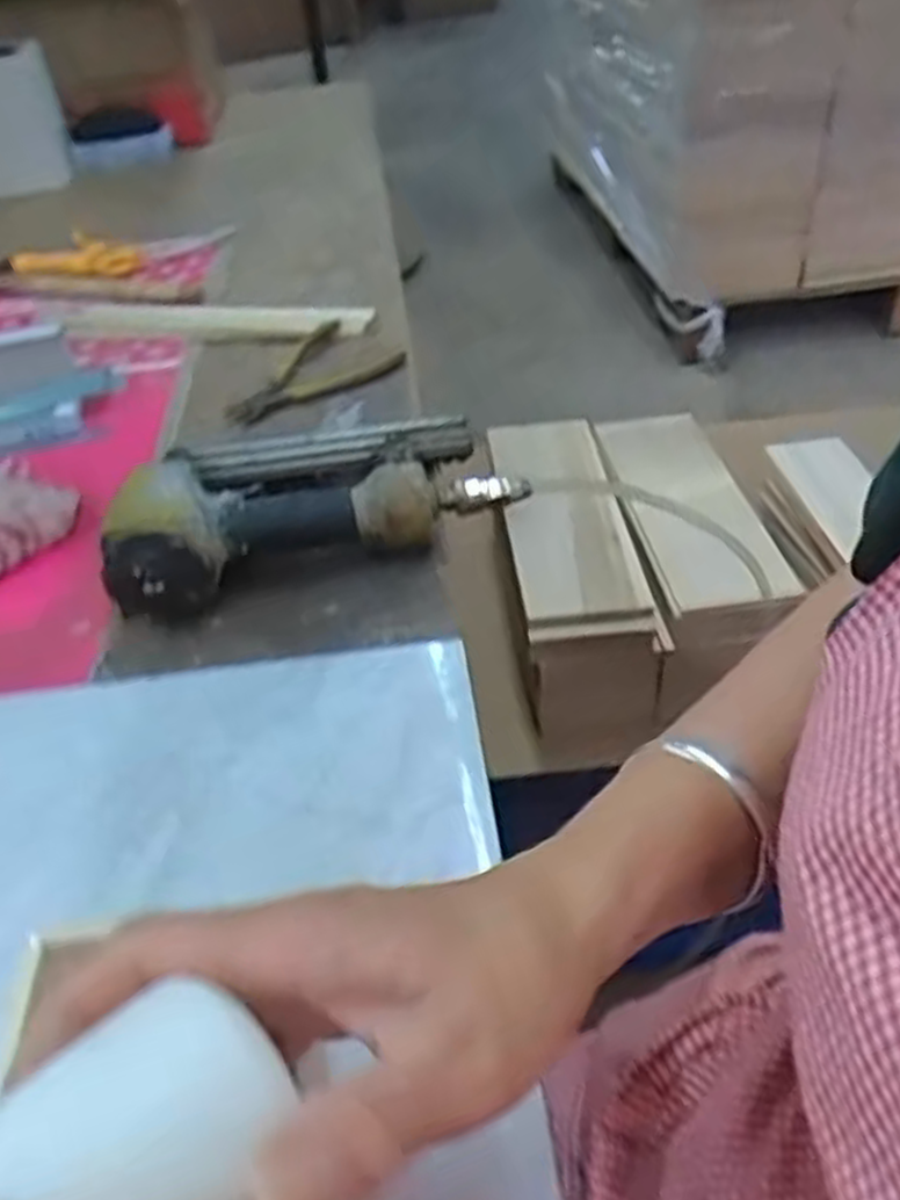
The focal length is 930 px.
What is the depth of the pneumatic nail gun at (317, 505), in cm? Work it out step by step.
Edge pixels: (117, 607), (522, 480)
Actual size across the view ≈ 27.3 cm
Apparent size = √((522 - 117)² + (607 - 480)²) = 424 px
Depth = focal length · actual size / apparent size = 930 · 27.3 / 424 = 59.9 cm
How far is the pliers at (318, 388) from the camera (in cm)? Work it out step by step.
Edge pixels: (225, 415), (404, 351)
Actual size across the view ≈ 15.7 cm
Apparent size = √((404 - 225)² + (415 - 351)²) = 190 px
Depth = focal length · actual size / apparent size = 930 · 15.7 / 190 = 76.8 cm
